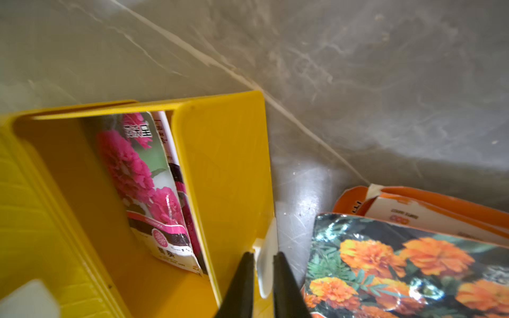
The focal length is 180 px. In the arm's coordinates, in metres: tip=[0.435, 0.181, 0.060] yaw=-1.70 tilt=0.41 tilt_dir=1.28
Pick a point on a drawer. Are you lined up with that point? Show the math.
Drawer: at (220, 165)
Going straight down, the gripper lands at: (264, 247)
Offset right in the picture ~ -0.016 m
Offset up in the picture ~ 0.051 m
Picture right, in the arm's axes = (cos(yaw), sin(yaw)) = (cos(-1.70), sin(-1.70)) = (-0.129, -0.992)
Picture up, in the arm's axes = (-sin(yaw), cos(yaw)) = (0.992, -0.129)
Move = offset right * picture right + offset up * picture up = -0.016 * (-0.129, -0.992) + 0.051 * (0.992, -0.129) = (0.053, 0.009) m
Target = tip + move = (0.435, 0.181) + (0.053, 0.009) = (0.488, 0.190) m
Length of the move = sqrt(0.053**2 + 0.009**2) = 0.054 m
Lined up (within 0.02 m)? 0.054 >= 0.02, so no
